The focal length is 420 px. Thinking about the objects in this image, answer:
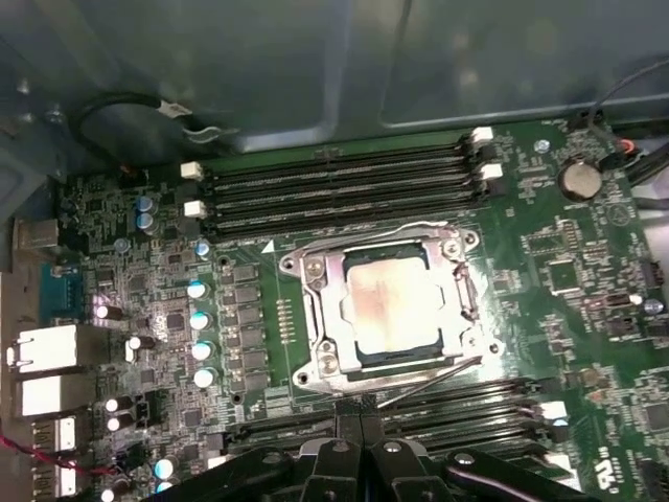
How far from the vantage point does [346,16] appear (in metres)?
0.143

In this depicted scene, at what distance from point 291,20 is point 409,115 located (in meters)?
0.089

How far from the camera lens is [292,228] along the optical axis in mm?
212

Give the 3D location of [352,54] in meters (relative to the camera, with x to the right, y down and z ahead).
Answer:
(0.008, -0.079, 0.163)

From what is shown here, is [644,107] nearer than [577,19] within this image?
No

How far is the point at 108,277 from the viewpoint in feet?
0.667

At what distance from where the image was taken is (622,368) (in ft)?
0.669

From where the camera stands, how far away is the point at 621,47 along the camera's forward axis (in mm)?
182

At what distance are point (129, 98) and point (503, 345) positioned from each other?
20.1cm

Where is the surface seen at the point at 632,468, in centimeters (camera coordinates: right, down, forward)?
(14.2, 10.1, 19.4)

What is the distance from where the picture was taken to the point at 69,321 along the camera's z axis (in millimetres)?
195

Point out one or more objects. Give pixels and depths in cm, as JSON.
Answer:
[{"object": "green circuit board", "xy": [585, 303], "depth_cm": 21.0}]

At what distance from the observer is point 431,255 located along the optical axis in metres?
0.205

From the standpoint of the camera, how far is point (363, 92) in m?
0.187

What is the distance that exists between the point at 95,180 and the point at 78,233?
0.031m

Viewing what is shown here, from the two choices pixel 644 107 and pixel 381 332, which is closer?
pixel 381 332

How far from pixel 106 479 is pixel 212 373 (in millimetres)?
63

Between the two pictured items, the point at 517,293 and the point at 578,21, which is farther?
the point at 517,293
